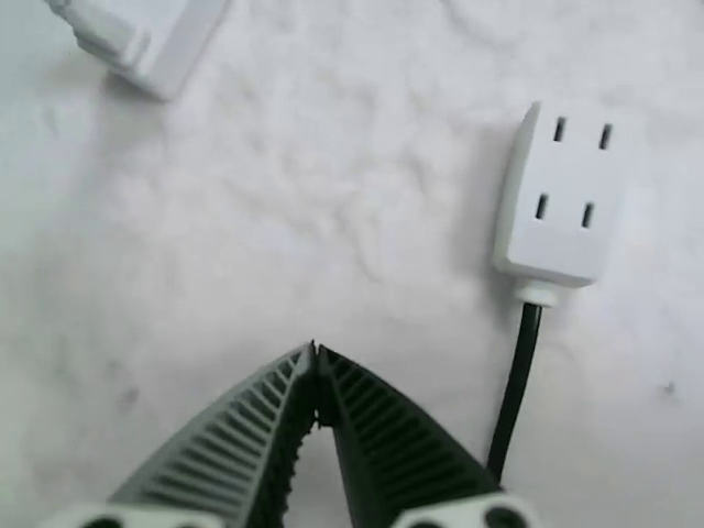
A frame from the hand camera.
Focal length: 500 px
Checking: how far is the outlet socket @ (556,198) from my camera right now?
roughly 11.9 centimetres
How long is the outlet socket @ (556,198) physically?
roughly 4.0 centimetres
